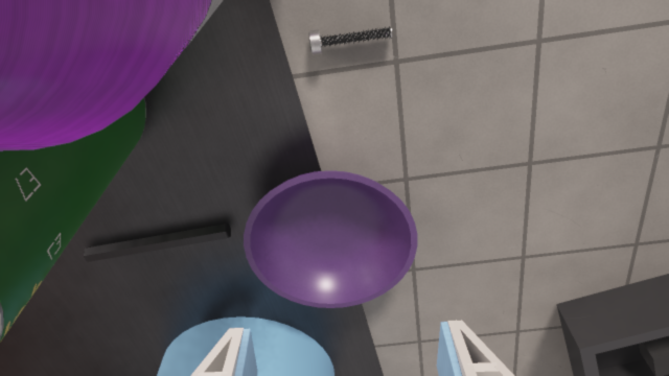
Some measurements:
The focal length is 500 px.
Q1. At what distance from the camera does the bowl at x=330, y=239 appear? A rough figure will do. Use a full sentence.
A1. The distance between the camera and the bowl at x=330, y=239 comes out to 25 cm.

Q2. Need depth of the block at x=656, y=355 from the camera. A rough figure will do. Use a full sentence.
A2. In camera coordinates, the block at x=656, y=355 has a depth of 28 cm.

Q3. What's the z-distance of the bolt at x=344, y=38 from the camera? A rough figure will do. Use a full sentence.
A3. The estimated depth of the bolt at x=344, y=38 from the camera is 20 cm.

